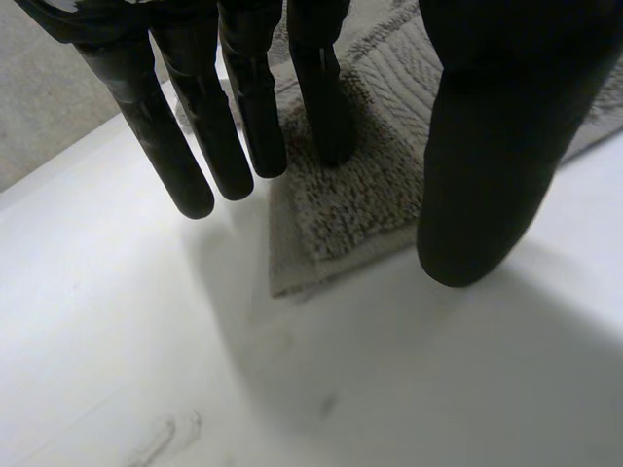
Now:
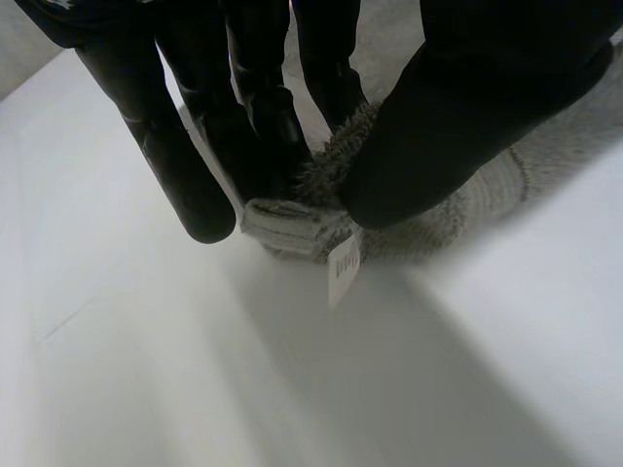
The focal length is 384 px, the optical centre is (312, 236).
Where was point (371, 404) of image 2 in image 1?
out of view
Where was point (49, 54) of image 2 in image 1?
[60, 147]
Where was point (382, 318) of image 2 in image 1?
out of view
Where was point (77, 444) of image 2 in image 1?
out of view
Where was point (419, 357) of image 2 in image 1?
out of view
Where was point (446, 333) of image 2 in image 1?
out of view
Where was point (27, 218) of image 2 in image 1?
out of view
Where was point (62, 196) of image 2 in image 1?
out of view
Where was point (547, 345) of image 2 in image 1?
out of view
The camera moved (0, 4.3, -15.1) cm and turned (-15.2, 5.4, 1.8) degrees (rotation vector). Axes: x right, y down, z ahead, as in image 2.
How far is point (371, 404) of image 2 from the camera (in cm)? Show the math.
In image 1: out of view, so can't triangulate
Estimated depth ≈ 17.9 cm
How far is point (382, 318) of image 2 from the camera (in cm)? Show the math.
In image 1: out of view, so can't triangulate
Estimated depth ≈ 19.3 cm
